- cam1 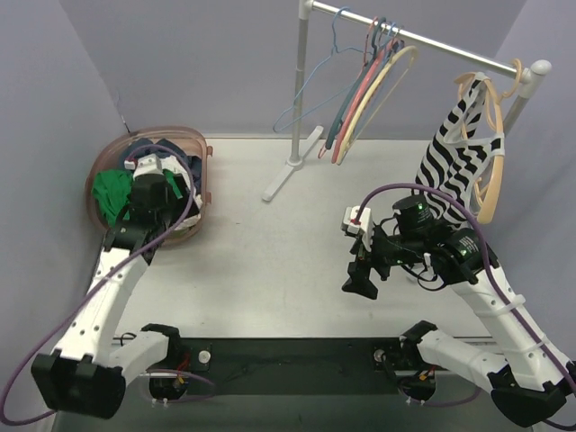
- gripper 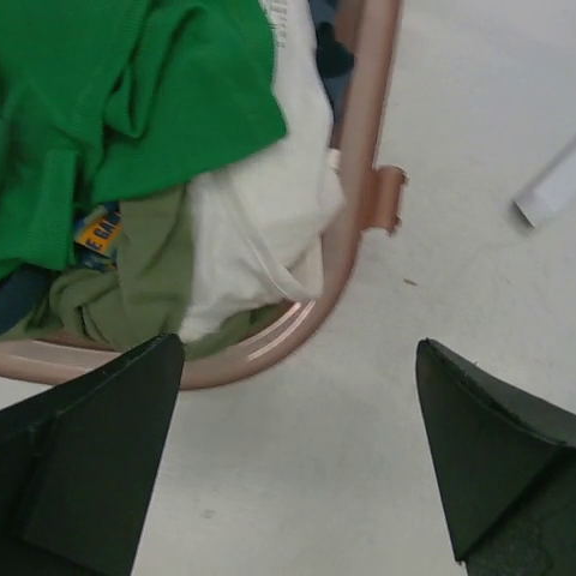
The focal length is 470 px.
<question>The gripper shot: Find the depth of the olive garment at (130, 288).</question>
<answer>About 0.213 m from the camera.</answer>
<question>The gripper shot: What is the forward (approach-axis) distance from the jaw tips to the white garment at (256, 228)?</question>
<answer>0.093 m or so.</answer>
